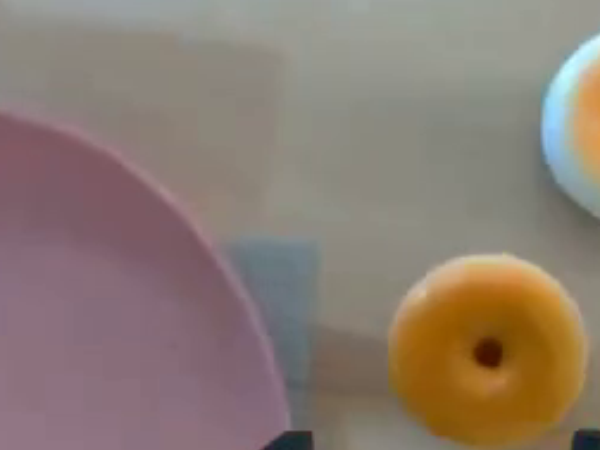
The real-world width of the tiny orange donut near (486, 336) is close to 4.8 centimetres.
